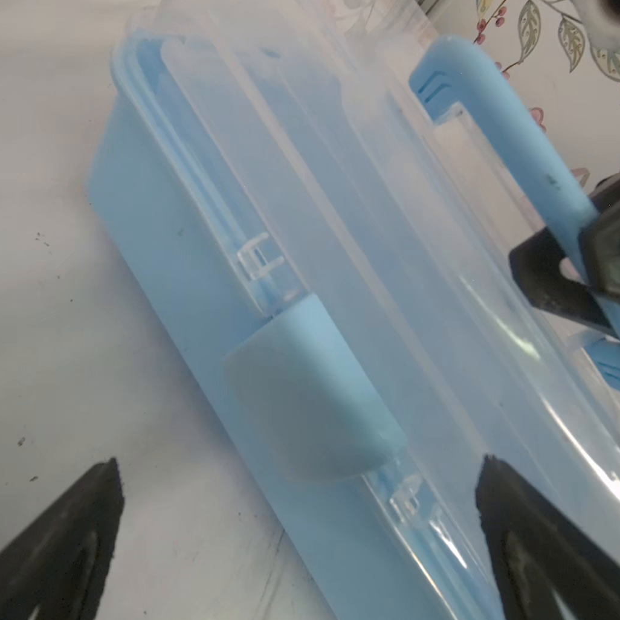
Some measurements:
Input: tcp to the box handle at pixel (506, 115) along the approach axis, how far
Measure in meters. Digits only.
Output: 0.048
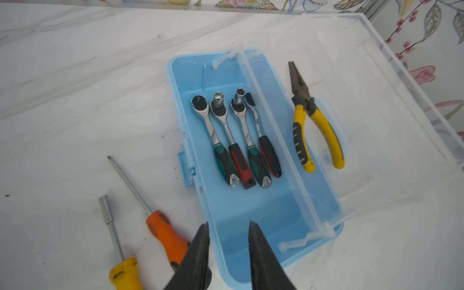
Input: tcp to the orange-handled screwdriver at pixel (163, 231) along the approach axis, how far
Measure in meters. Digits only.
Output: 0.069
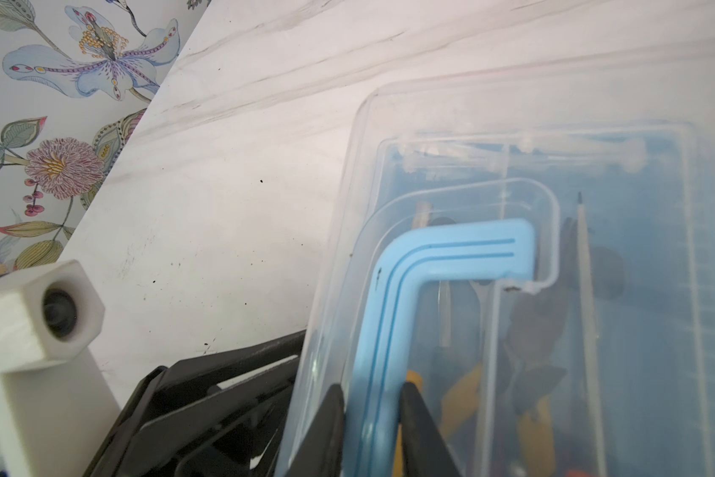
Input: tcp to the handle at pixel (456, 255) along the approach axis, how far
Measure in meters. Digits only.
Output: 0.024
